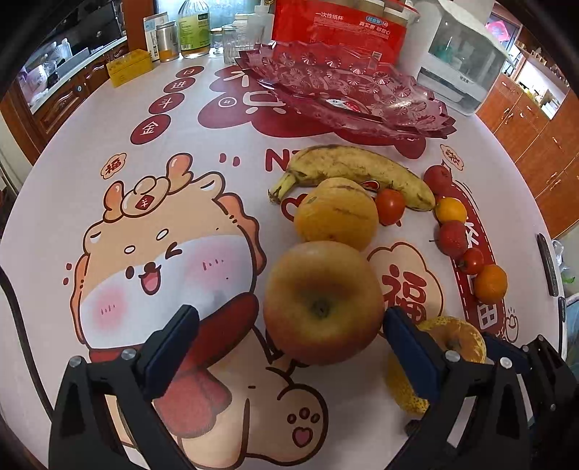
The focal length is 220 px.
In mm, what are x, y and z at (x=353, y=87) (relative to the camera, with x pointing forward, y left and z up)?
(283, -106, 255)

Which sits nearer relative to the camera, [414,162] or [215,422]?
[215,422]

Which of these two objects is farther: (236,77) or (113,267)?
(236,77)

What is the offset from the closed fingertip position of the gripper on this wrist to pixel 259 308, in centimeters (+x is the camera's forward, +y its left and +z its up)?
(1.3, 1.9, -0.8)

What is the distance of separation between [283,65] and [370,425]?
41.9cm

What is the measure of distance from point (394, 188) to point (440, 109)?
172 mm

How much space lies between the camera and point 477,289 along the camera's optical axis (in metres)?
0.16

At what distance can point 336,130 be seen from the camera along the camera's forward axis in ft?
0.77

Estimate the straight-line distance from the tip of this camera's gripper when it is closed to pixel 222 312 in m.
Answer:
0.04

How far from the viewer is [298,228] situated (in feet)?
0.47

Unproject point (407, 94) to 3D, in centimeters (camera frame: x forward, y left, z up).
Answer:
(24.6, -18.3, 23.1)

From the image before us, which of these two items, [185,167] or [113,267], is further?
[185,167]

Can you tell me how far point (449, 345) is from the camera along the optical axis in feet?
0.31

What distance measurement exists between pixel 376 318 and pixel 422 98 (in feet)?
1.06

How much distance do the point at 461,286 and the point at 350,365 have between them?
5.51 inches

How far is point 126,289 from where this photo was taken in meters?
0.14

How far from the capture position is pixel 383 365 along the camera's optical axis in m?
0.13

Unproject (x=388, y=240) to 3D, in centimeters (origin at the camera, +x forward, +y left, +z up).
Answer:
(17.8, -8.7, 0.3)

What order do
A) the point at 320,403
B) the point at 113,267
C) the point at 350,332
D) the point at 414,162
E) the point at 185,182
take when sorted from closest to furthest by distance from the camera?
the point at 350,332 < the point at 320,403 < the point at 113,267 < the point at 185,182 < the point at 414,162

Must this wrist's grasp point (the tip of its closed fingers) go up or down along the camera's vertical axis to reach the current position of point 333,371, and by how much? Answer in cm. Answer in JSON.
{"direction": "down", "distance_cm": 5.0}

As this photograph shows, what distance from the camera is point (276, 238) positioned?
167mm

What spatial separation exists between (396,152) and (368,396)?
10.23 inches

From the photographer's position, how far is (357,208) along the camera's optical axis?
123 mm

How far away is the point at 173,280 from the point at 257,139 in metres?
0.16

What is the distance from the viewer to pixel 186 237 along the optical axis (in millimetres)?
159

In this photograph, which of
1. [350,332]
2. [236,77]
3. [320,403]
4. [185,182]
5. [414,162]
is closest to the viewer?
[350,332]

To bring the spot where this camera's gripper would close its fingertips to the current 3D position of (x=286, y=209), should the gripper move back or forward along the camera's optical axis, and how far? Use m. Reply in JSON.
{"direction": "forward", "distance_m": 0.048}
